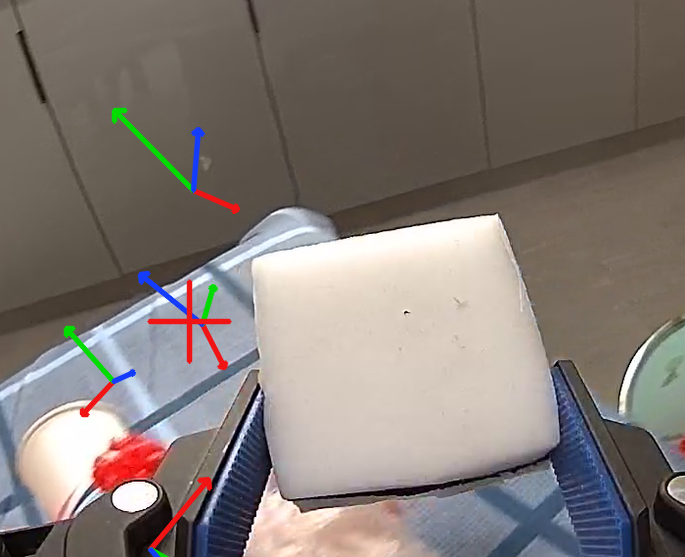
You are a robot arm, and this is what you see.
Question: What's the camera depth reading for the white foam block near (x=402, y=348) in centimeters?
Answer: 11.5

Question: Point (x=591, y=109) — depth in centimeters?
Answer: 127.4

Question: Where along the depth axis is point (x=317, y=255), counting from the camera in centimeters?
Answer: 12.7

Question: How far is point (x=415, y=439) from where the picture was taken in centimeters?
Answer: 10.7

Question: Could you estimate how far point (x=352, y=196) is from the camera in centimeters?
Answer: 129.4

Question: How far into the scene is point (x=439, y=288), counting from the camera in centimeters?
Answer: 12.1

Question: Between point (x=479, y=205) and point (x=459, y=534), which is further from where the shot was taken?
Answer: point (x=479, y=205)

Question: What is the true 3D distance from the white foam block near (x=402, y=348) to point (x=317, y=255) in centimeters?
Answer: 2.7

